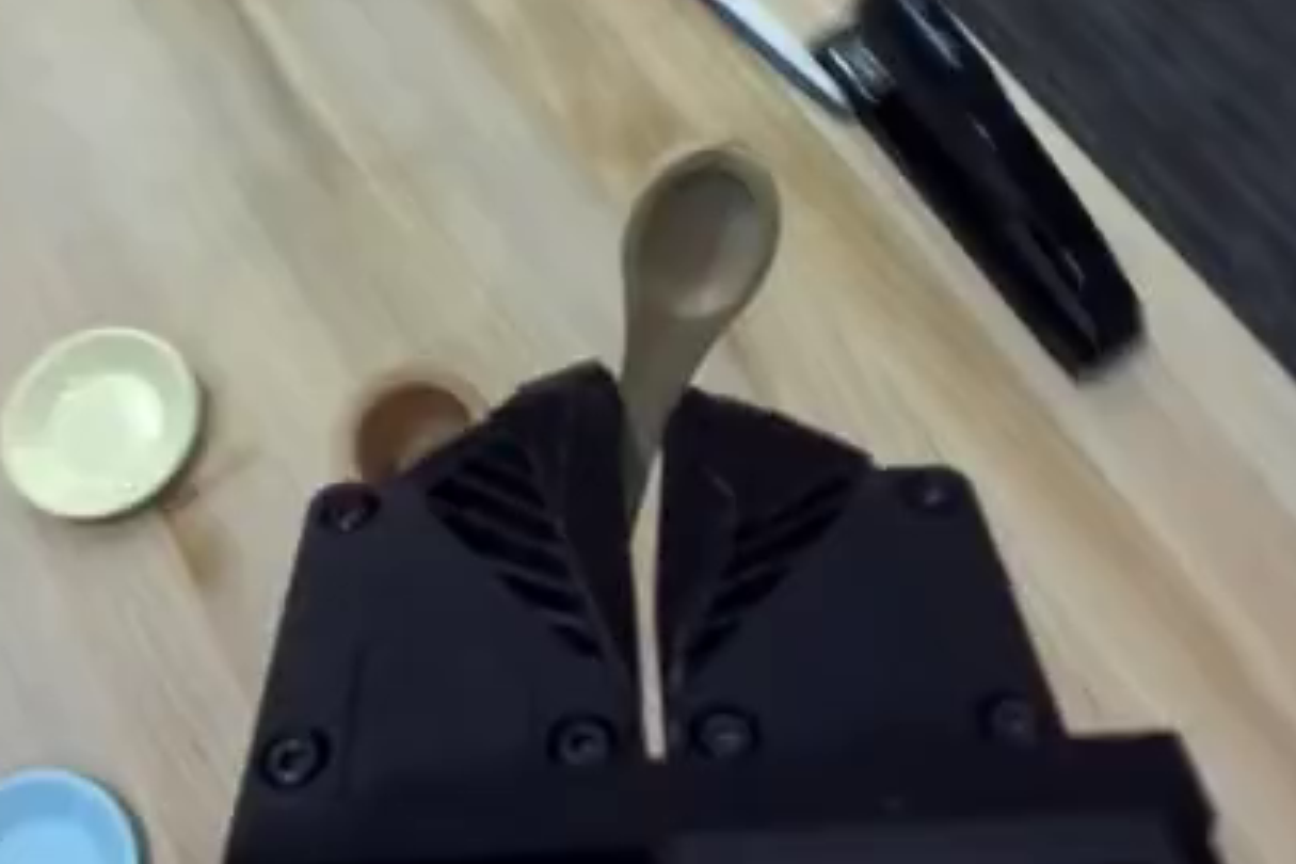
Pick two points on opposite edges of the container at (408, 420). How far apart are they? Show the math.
Actual size ≈ 4.9 cm
Edges: (343, 457), (458, 382)
Size in the image = √((458 - 343)² + (457 - 382)²) = 137 px
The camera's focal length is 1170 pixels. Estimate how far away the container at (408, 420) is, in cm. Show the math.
Depth = focal length × actual size / size in the image = 1170 × 4.9 / 137 = 41.8 cm
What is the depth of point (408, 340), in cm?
49.0
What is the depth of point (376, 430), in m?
0.43
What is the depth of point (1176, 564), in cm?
44.0
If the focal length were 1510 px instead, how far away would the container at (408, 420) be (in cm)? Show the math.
Depth = focal length × actual size / size in the image = 1510 × 4.9 / 137 = 54.0 cm
